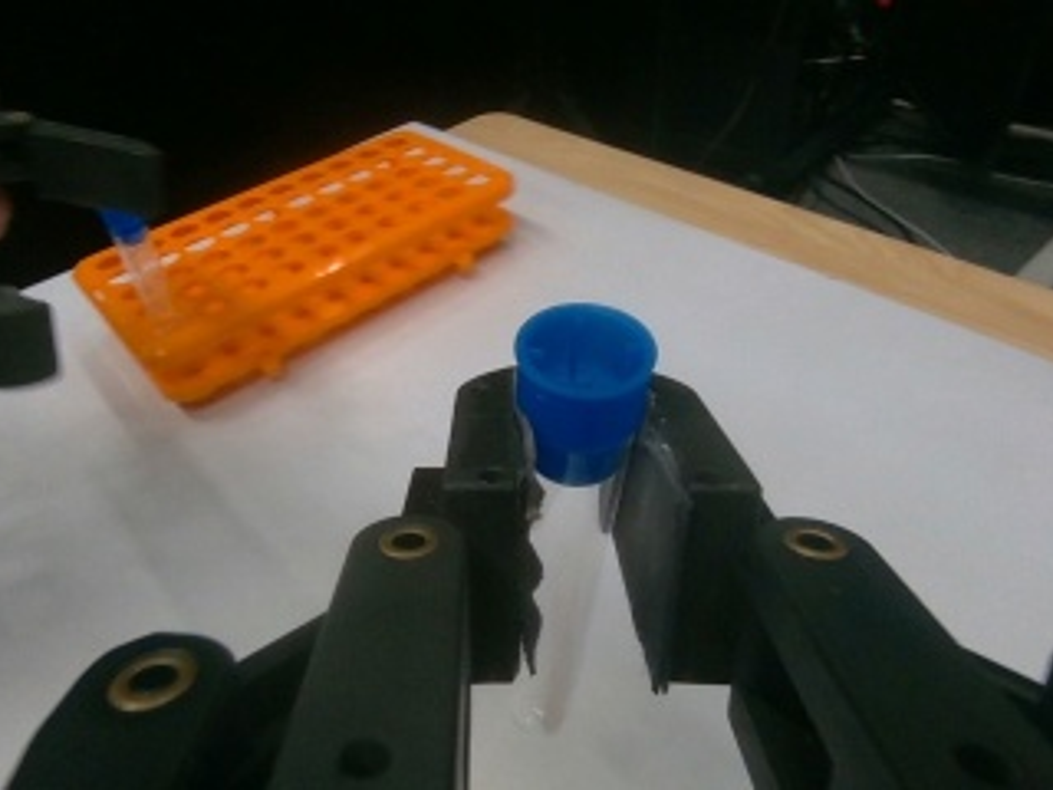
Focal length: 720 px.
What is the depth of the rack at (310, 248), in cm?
40.7
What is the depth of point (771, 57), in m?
1.42
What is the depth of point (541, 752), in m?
0.24
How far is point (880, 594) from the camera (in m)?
0.06
